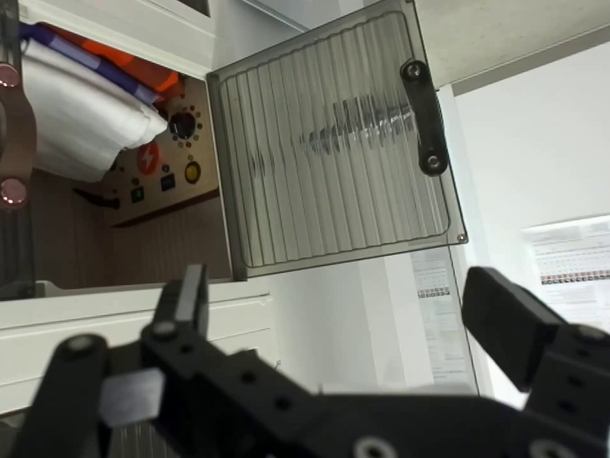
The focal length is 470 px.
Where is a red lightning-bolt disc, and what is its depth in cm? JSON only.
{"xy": [148, 159], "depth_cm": 51.5}
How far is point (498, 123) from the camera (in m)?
2.79
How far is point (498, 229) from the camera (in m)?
2.71
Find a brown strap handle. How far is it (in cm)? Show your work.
Position in the image: (23, 136)
Opposite edges: (8, 63), (19, 208)
Apparent size = √((19 − 8)² + (208 − 63)²) = 145 px
Real size ≈ 9.4 cm
Distance from the camera = focal length × real size / apparent size = 470 × 9.4 / 145 = 30.5 cm
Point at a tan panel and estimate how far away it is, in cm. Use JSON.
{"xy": [160, 200], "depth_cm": 51.0}
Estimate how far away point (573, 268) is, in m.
2.53
